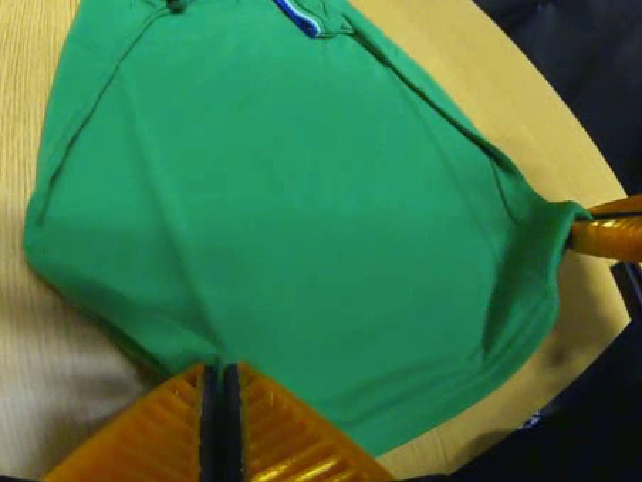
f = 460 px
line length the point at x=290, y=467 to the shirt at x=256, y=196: 15.5 centimeters
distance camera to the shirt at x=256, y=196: 22.1 centimeters
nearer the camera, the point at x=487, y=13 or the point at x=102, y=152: the point at x=102, y=152
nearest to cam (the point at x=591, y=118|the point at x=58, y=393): the point at x=58, y=393
